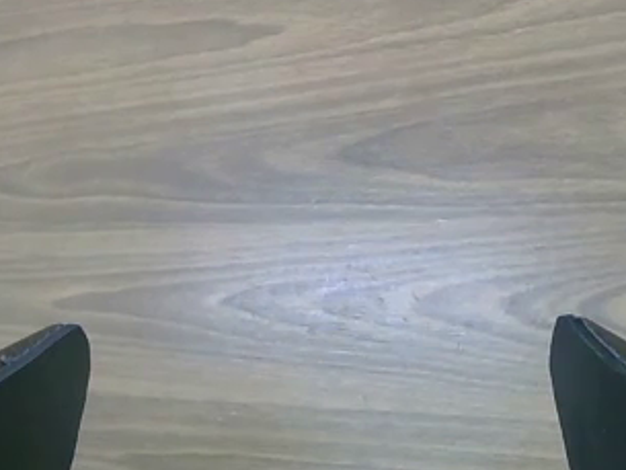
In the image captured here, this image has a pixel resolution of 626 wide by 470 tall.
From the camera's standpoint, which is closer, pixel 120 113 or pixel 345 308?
pixel 345 308

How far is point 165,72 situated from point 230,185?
7.5cm

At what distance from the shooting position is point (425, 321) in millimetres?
328

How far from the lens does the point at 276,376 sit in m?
0.352

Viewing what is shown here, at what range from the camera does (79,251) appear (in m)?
0.412

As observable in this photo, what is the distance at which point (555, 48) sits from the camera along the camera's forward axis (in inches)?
12.88

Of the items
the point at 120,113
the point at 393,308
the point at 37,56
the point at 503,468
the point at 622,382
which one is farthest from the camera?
the point at 37,56

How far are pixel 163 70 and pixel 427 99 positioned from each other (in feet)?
0.467

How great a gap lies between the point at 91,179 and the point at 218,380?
0.129m

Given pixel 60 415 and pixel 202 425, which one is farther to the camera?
pixel 202 425

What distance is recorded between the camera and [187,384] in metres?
0.370

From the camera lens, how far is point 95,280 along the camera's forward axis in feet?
1.325

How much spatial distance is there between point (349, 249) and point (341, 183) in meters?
0.030

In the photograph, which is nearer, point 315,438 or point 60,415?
point 60,415

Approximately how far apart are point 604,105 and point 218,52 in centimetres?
18.5

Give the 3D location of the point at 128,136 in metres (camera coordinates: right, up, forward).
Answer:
(-0.093, 0.050, 0.412)

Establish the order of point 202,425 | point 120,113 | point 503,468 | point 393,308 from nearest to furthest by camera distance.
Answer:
point 503,468 → point 393,308 → point 202,425 → point 120,113

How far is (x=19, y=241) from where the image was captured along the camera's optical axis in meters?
0.430

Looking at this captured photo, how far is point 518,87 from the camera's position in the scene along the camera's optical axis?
0.331m

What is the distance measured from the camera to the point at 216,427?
35.9cm

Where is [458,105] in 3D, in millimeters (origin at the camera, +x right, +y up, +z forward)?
(61, 54, 340)

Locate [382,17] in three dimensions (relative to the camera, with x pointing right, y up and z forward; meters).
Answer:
(0.031, 0.098, 0.364)

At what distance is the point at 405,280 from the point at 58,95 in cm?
22.3
